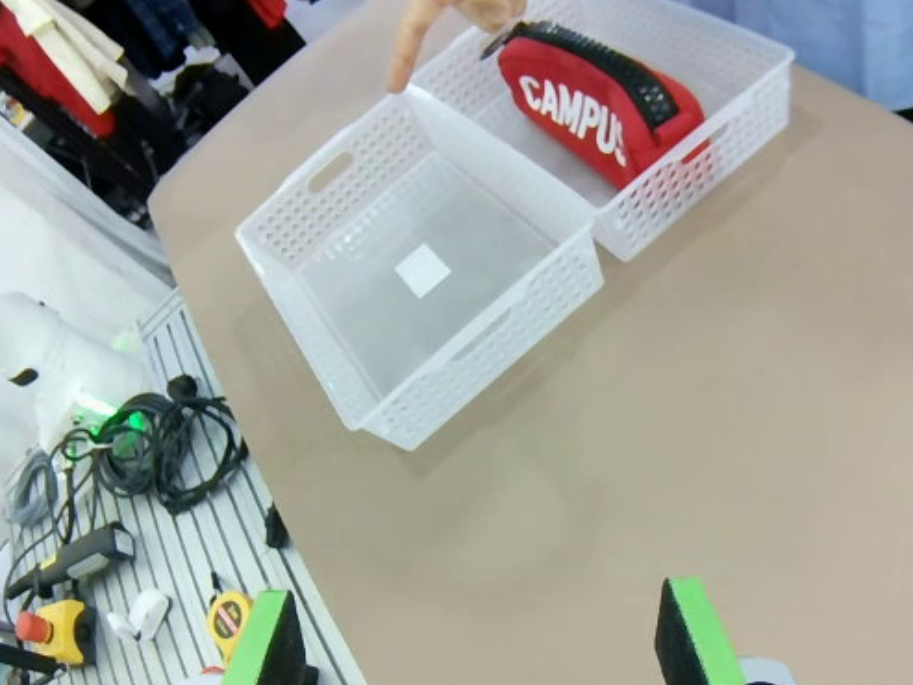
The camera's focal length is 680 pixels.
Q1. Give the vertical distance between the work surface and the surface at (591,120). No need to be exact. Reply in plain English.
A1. Measured up from the work surface, the surface at (591,120) is at 46 millimeters.

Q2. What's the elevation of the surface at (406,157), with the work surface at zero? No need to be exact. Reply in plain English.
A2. The surface at (406,157) is 15 millimeters above the work surface.

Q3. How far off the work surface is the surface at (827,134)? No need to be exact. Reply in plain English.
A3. Measured up from the work surface, the surface at (827,134) is at 0 millimeters.

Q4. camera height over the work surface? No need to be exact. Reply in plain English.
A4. The lens's height over the work surface is 401 millimeters.

